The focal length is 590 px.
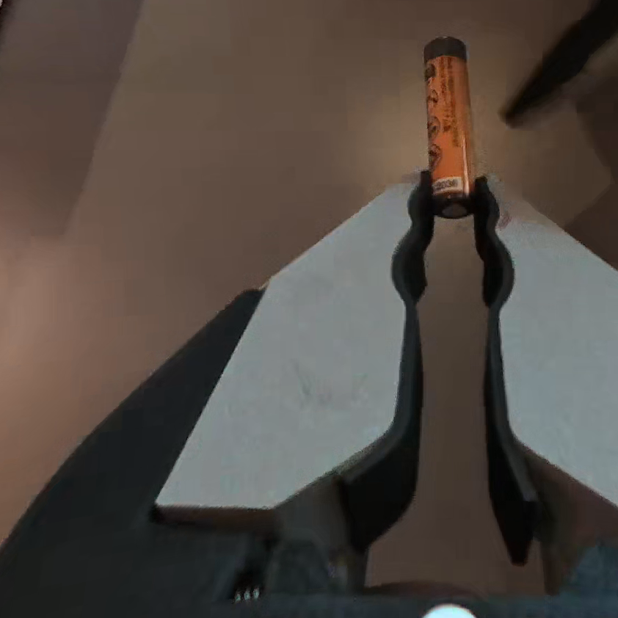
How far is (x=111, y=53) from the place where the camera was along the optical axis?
0.959 ft

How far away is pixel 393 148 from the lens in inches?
8.88

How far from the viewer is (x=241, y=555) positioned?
6.7 cm

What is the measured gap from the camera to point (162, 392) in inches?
3.42

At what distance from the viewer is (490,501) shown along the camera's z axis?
19.9 centimetres

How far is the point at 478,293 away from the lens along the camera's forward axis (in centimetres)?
20.6

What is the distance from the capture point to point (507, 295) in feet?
0.298

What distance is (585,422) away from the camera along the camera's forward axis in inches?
2.74
